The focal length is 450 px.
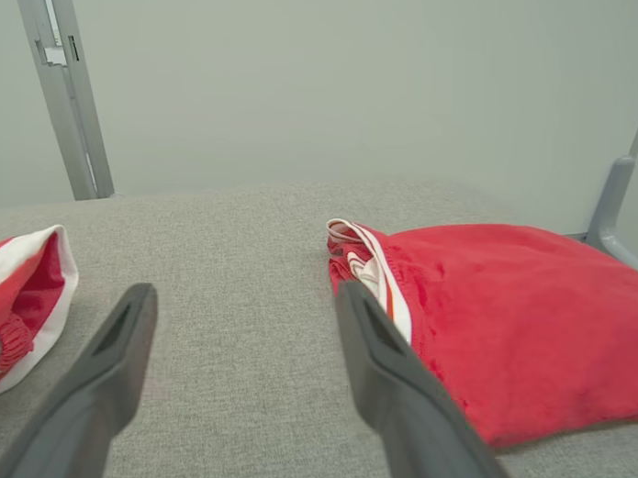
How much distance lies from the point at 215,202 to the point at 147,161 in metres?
0.384

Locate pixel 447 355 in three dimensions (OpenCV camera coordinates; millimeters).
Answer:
(63, 59, 241)

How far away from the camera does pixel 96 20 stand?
640 millimetres

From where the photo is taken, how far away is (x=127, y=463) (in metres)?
0.194

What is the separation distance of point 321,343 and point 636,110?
0.905 meters

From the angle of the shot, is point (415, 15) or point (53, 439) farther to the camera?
point (415, 15)

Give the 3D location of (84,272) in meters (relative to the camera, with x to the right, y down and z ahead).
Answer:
(-0.175, 0.025, 0.314)

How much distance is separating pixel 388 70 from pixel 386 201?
40.5cm

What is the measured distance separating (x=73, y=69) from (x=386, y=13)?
494 millimetres

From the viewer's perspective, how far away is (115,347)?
7.9 cm

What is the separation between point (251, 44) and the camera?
2.336 feet

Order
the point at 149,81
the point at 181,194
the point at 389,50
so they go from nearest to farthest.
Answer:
the point at 181,194
the point at 149,81
the point at 389,50

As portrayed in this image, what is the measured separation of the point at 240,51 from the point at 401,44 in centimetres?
25.8

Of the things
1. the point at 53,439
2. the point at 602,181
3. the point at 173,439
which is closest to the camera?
the point at 53,439

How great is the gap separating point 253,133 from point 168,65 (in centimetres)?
17.8

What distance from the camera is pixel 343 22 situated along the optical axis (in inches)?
28.73

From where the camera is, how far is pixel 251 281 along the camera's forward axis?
1.052ft

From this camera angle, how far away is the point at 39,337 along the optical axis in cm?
23.0

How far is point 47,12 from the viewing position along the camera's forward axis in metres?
0.613

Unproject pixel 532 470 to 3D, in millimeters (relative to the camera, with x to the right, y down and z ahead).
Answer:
(96, 105, 219)

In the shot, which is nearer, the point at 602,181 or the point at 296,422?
the point at 296,422

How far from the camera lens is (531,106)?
87.4 cm

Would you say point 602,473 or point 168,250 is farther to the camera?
point 168,250
